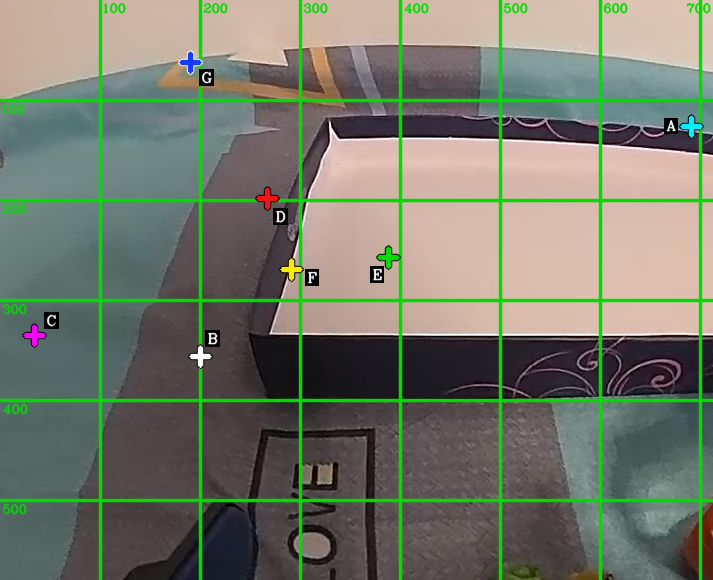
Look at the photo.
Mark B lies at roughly 22.7 cm from the camera.
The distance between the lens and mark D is 31.5 cm.
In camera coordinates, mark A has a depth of 37.9 cm.
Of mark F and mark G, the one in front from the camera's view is mark F.
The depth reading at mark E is 26.5 cm.
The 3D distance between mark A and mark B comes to 38.1 cm.
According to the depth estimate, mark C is 24.7 cm from the camera.
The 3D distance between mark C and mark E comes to 17.4 cm.
